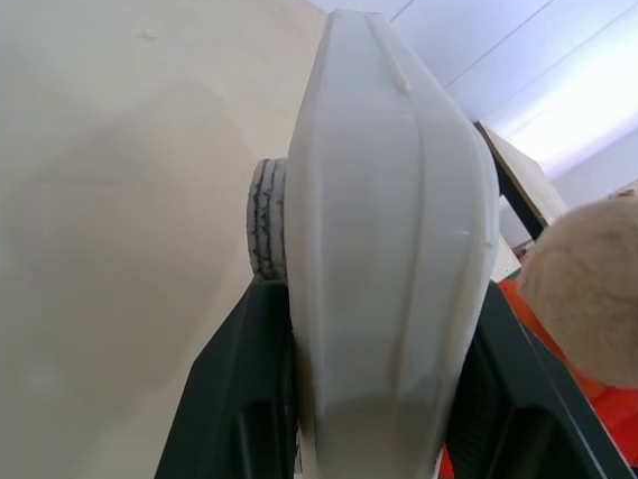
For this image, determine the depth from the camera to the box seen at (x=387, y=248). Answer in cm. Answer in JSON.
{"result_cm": 5.7}
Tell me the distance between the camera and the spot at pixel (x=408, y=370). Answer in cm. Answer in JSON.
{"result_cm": 6.2}
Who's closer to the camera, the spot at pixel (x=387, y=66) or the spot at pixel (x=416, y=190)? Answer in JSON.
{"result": "spot at pixel (x=416, y=190)"}
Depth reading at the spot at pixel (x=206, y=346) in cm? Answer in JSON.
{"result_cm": 6.5}
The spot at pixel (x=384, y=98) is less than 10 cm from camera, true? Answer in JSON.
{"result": true}
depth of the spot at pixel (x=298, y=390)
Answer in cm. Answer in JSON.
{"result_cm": 6.8}
